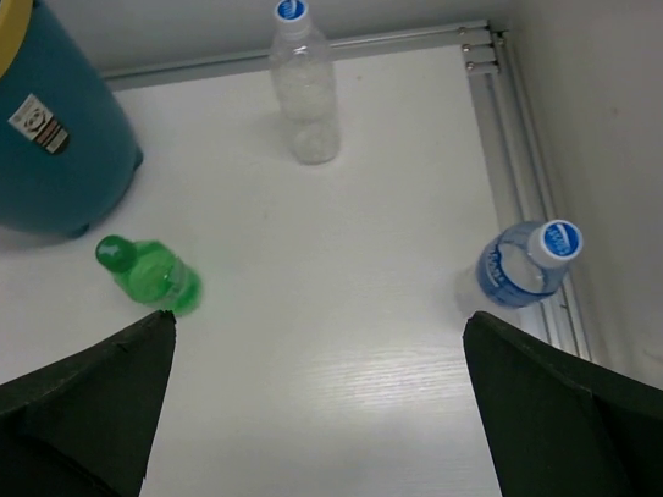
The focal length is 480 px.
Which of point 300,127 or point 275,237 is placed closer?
point 300,127

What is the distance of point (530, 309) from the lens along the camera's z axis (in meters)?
0.524

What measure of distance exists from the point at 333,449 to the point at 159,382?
1.313 feet

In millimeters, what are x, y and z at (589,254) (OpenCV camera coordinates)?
(277, 7, 517)

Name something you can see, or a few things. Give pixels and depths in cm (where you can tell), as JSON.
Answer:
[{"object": "green bottle", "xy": [150, 274], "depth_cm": 45.5}, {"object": "aluminium edge rail", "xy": [526, 159], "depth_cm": 59.5}, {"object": "blue-labelled clear bottle", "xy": [526, 266]}]

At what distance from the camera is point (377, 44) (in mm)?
664

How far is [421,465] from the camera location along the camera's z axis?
479 millimetres

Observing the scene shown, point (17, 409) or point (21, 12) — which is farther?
point (21, 12)

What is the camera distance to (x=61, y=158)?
1.527 feet

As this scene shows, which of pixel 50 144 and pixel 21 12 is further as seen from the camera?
pixel 50 144

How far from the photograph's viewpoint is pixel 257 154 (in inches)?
24.02

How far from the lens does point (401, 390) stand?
1.652ft

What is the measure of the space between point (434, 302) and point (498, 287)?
14.2 cm

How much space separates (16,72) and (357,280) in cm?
37.2

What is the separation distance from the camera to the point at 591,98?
18.47 inches

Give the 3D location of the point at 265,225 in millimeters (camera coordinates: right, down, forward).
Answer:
(-80, -28, 578)

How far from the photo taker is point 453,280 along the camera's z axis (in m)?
0.536

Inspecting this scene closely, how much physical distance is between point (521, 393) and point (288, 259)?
0.465 meters
